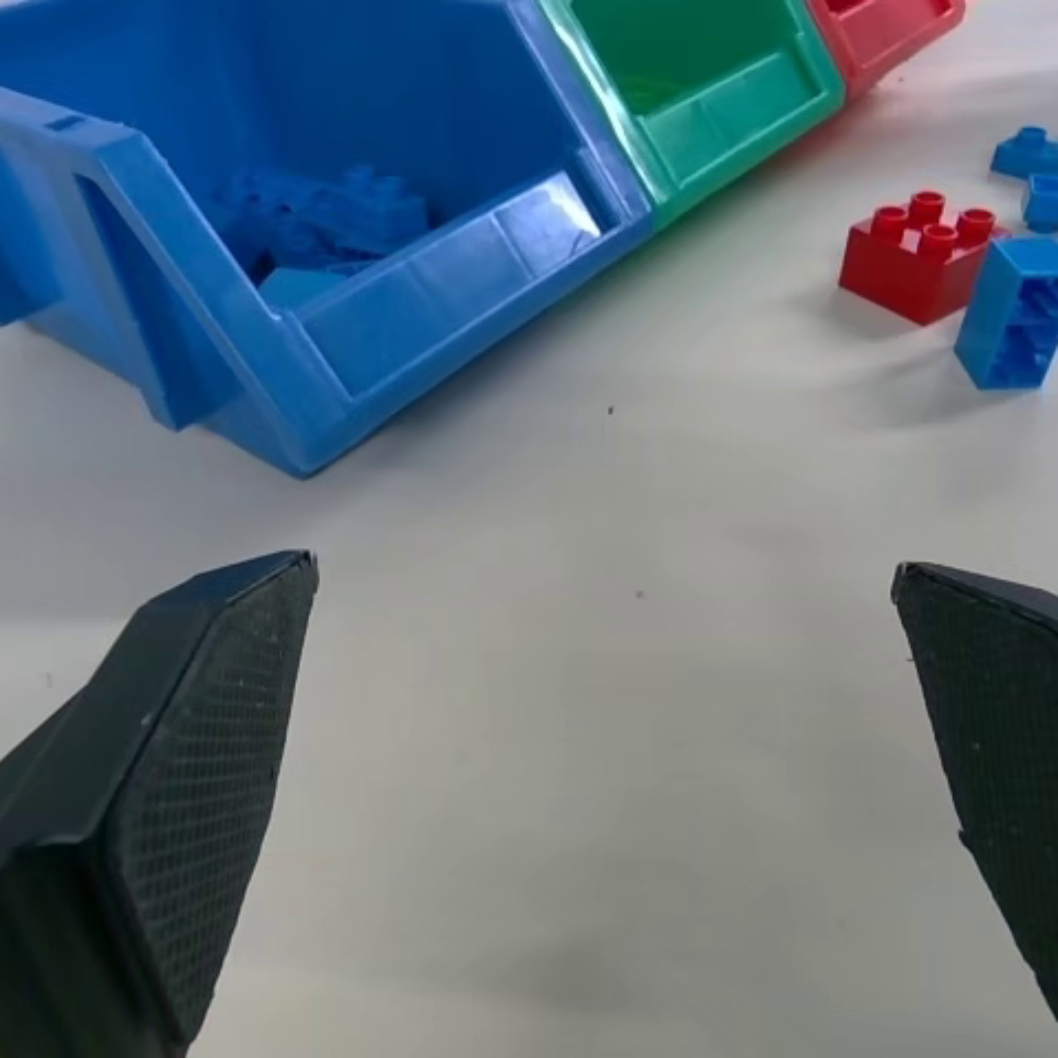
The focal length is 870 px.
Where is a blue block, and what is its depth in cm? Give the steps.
Location: (1028, 281)
Opposite edges: (987, 388), (1047, 239)
Span in pixels = sqrt((1047 - 987)**2 + (388 - 239)**2) = 161 px
True span ~ 3.9 cm
Distance from the camera = focal length * true span / span in pixels = 870 * 3.9 / 161 = 21.1 cm
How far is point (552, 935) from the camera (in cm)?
12.7
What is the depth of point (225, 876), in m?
0.074
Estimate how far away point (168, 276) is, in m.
0.173
